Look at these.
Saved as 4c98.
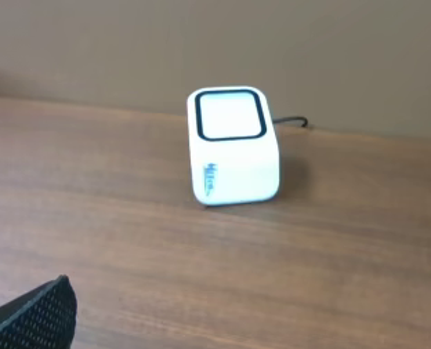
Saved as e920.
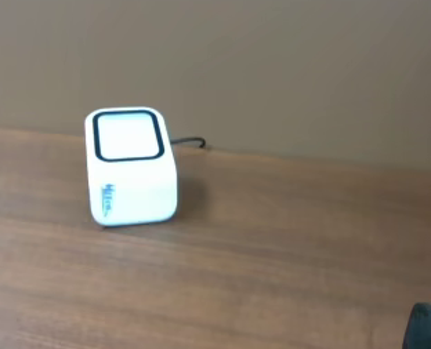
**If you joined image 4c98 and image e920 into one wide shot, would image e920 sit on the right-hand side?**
yes

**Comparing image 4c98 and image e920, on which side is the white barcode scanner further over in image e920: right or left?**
left

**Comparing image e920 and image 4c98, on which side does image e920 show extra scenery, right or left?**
right

